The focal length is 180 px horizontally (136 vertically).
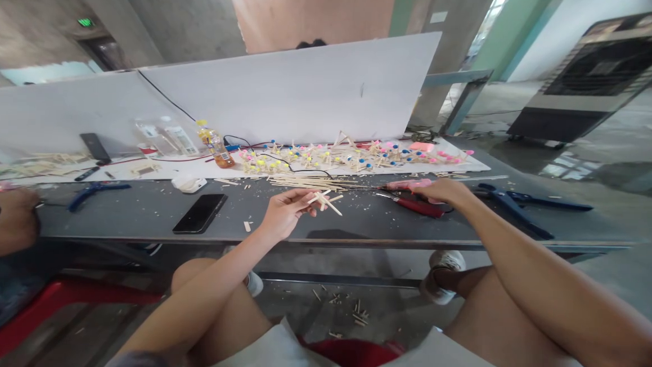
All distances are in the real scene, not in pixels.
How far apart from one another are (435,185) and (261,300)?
1.05m

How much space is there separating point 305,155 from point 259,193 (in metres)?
0.28

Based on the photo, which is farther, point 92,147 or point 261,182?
point 92,147

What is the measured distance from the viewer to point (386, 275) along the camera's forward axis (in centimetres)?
96.8

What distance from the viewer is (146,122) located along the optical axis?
2.312 feet

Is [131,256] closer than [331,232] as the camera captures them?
No

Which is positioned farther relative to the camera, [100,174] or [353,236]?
[100,174]

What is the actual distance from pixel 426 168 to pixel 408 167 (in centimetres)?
5.3

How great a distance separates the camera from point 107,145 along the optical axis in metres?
0.83

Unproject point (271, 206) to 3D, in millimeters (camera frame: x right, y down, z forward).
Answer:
(-96, 52, 302)

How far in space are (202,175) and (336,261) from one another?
906 mm

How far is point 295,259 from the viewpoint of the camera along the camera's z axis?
3.362 feet

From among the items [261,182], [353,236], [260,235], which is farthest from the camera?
[261,182]

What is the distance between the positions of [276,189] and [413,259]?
100.7 cm

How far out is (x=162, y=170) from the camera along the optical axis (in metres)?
0.68

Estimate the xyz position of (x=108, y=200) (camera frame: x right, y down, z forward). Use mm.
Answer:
(-753, 78, 524)

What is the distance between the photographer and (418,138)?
78.7 cm

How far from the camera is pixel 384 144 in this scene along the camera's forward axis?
0.76 m

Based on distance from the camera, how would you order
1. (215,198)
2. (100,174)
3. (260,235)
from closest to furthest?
(260,235) < (215,198) < (100,174)

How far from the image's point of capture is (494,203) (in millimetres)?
475

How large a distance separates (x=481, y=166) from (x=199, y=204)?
851mm

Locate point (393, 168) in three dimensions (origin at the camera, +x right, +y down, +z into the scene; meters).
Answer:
(0.216, -0.063, 0.623)

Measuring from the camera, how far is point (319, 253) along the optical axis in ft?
3.45
